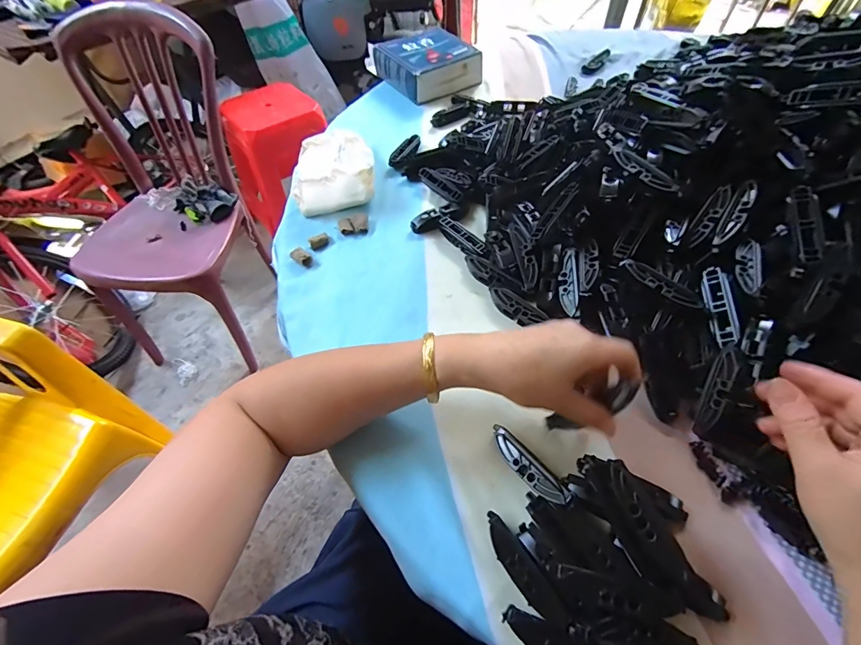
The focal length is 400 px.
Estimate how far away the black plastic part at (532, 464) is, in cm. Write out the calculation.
Edge pixels: (493, 427), (569, 500)
Actual size ≈ 8.3 cm
Size in the image = √((569 - 493)² + (500 - 427)²) = 105 px
Depth = focal length · actual size / size in the image = 400 · 8.3 / 105 = 31.6 cm
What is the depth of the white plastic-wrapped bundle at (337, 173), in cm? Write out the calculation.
Edge pixels: (331, 129), (331, 213)
Actual size ≈ 11.2 cm
Size in the image = 213 - 129 = 84 px
Depth = focal length · actual size / size in the image = 400 · 11.2 / 84 = 53.3 cm
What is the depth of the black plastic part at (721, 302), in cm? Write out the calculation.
Edge pixels: (711, 267), (730, 344)
Actual size ≈ 6.9 cm
Size in the image = √((730 - 711)² + (344 - 267)²) = 79 px
Depth = focal length · actual size / size in the image = 400 · 6.9 / 79 = 34.9 cm
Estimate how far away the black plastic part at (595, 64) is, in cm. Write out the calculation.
Edge pixels: (582, 74), (610, 50)
Actual size ≈ 6.9 cm
Size in the image = √((610 - 582)² + (74 - 50)²) = 37 px
Depth = focal length · actual size / size in the image = 400 · 6.9 / 37 = 74.6 cm
